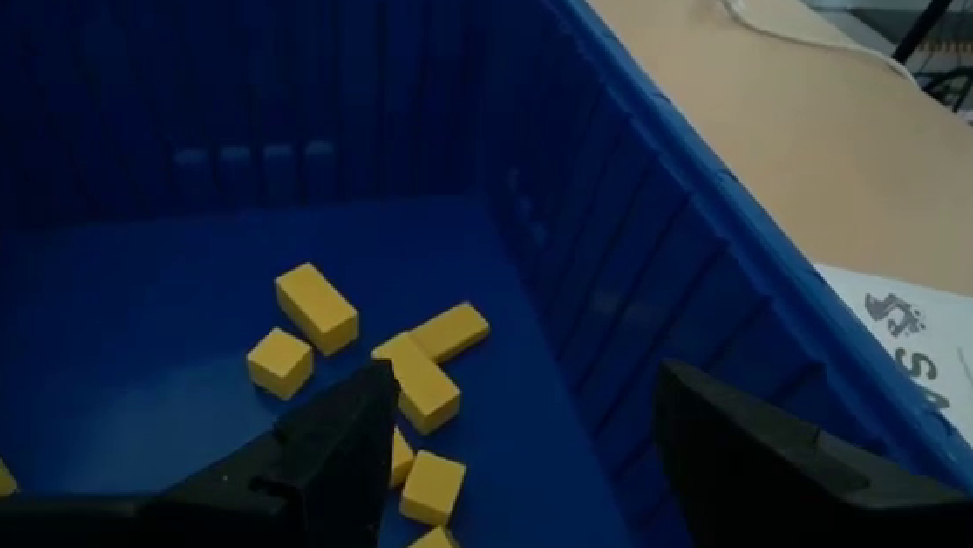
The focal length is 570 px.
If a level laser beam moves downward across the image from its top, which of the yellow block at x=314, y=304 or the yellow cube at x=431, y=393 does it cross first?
the yellow block
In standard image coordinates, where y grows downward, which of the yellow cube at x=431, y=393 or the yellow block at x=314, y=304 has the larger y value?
the yellow cube
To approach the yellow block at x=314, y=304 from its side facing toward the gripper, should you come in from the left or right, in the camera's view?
right
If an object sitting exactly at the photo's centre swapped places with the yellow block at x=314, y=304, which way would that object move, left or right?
left
